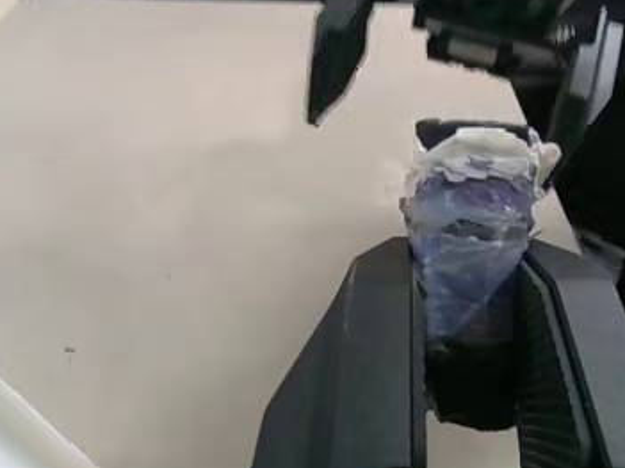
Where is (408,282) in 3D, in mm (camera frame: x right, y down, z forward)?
(11, 5, 80)

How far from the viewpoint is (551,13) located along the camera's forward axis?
0.258 m

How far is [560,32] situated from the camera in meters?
0.259

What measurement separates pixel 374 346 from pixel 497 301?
2.3 centimetres

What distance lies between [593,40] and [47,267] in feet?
0.880

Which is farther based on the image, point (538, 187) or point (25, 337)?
point (25, 337)

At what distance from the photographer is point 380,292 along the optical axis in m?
0.078

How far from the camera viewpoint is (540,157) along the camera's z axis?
0.288 feet

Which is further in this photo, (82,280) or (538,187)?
(82,280)

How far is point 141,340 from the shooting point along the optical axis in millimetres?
312

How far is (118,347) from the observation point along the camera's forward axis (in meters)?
0.310

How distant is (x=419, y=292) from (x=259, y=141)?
1.204 feet

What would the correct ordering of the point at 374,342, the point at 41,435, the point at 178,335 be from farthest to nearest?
the point at 178,335, the point at 41,435, the point at 374,342

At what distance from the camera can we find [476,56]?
278 millimetres

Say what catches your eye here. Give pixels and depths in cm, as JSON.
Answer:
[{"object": "dark stub", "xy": [470, 228], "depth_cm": 8.7}]

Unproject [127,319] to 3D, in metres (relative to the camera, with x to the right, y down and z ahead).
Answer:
(-0.080, 0.037, 0.324)

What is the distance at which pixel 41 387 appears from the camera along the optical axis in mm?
294

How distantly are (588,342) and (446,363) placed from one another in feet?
0.075
